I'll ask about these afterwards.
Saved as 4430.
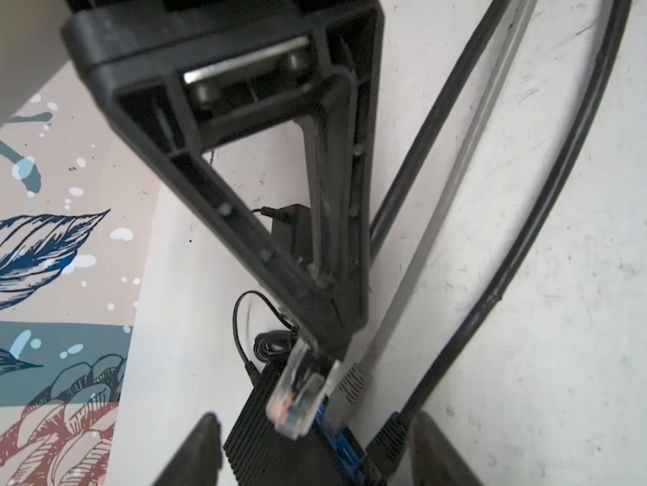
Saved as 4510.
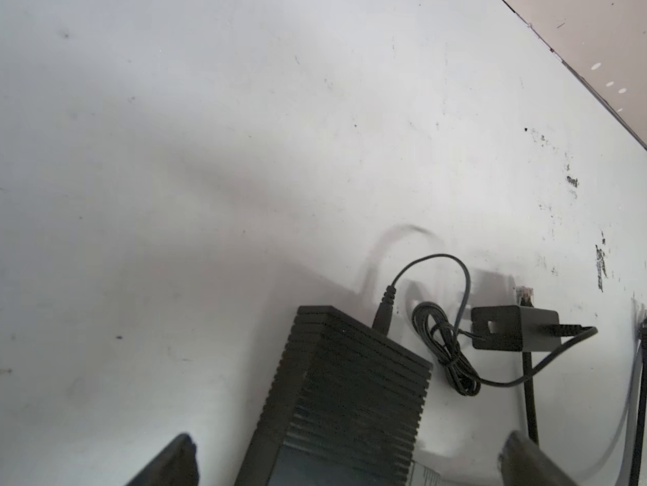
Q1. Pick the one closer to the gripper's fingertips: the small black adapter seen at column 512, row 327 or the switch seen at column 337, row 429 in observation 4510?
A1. the switch

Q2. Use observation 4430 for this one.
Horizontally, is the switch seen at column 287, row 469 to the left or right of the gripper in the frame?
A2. left

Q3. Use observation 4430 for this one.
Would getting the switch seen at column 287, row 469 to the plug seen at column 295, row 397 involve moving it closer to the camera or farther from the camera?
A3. closer

